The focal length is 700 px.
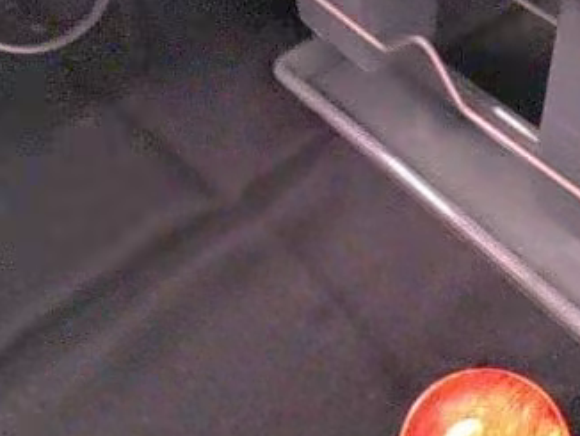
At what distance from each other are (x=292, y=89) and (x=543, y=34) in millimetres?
147

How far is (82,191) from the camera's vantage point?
362 millimetres

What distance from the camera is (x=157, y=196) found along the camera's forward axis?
0.352 metres

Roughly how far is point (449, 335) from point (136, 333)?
5.29 inches

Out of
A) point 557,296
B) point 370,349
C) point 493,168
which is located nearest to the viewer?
point 557,296

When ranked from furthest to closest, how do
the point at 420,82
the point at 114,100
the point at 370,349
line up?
the point at 114,100 > the point at 420,82 > the point at 370,349

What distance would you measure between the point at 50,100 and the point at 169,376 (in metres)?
0.184

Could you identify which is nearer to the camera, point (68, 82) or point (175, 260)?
point (175, 260)

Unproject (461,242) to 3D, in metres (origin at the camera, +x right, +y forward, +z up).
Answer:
(0.076, 0.305, -0.011)

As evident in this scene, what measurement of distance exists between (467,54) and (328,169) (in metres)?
0.109

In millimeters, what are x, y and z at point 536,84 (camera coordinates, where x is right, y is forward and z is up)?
(131, 362, 71)

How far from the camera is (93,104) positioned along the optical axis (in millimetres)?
395

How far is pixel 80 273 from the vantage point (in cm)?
33.5

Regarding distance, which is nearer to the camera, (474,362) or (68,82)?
(474,362)

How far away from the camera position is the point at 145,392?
29.5 cm

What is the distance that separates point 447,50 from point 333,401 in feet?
0.680

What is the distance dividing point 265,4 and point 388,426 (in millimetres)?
264

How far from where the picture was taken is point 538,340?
0.274m

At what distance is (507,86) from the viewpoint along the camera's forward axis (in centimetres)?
36.3

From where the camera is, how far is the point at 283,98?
37.6 cm

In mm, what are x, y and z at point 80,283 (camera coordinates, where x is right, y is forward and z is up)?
(-94, 332, -30)

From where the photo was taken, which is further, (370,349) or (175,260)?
(175,260)

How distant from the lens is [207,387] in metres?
0.291
